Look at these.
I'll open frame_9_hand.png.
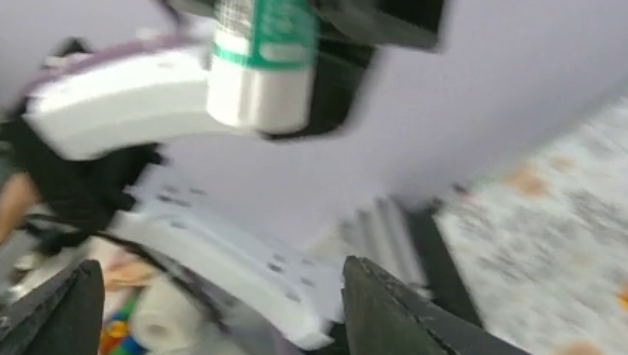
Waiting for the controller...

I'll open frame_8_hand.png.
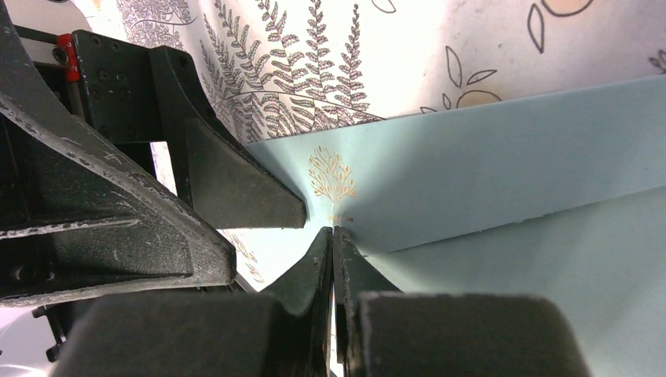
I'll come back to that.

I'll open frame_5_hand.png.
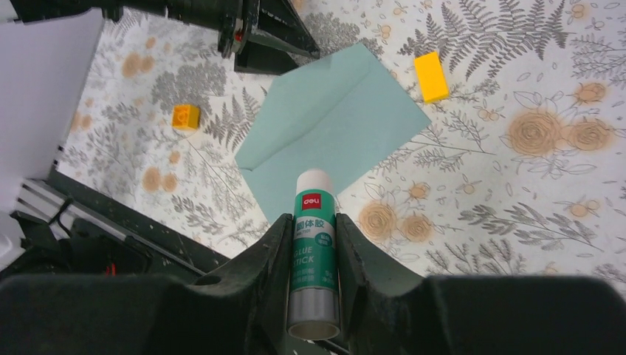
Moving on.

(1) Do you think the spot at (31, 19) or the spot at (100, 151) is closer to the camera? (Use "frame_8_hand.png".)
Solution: the spot at (100, 151)
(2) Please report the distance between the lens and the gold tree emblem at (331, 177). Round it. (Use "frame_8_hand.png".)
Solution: about 0.14m
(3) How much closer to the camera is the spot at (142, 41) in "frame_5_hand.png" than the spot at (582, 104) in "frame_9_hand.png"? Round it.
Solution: 0.23m
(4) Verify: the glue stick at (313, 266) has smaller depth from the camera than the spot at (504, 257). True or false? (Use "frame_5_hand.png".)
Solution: true
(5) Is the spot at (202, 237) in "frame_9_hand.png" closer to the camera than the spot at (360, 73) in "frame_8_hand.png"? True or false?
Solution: false
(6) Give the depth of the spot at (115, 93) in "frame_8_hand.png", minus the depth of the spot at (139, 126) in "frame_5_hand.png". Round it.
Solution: -0.36m
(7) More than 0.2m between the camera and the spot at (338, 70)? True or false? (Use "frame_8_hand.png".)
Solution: false
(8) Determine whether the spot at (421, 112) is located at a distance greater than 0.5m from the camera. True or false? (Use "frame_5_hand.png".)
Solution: false
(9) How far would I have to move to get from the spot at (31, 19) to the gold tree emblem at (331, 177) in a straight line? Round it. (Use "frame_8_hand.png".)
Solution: about 0.14m
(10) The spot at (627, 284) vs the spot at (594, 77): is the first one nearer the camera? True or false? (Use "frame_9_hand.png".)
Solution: true
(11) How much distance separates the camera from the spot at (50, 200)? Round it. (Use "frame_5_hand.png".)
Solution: about 0.60m
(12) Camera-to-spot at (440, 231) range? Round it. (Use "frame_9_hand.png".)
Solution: about 0.77m
